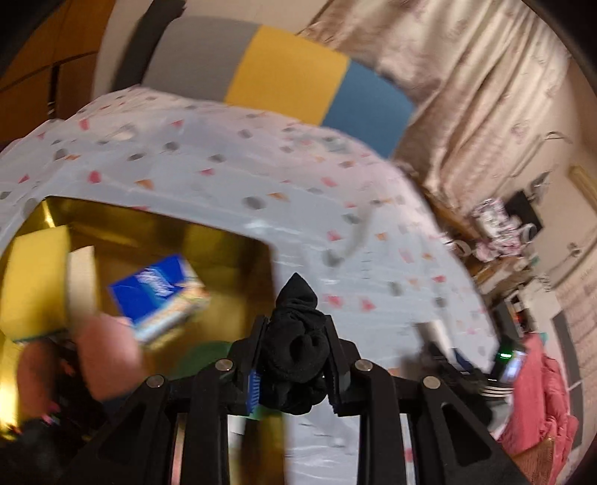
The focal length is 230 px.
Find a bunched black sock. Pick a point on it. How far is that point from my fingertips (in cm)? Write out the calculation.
Where the fingertips would meet: pixel (292, 320), depth: about 13.1 cm
Bunched black sock: pixel (299, 351), depth: about 8.7 cm
Forward = object depth - fingertip depth = 8.7 - 13.1 = -4.4 cm
Right of the fingertips: about 0.3 cm
Down from the fingertips: about 0.1 cm
Distance = sqrt(forward^2 + right^2 + down^2) = sqrt((-4.4)^2 + 0.3^2 + 0.1^2) = 4.4 cm
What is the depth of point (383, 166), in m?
0.63
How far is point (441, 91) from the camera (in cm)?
70.2
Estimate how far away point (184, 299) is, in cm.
17.0
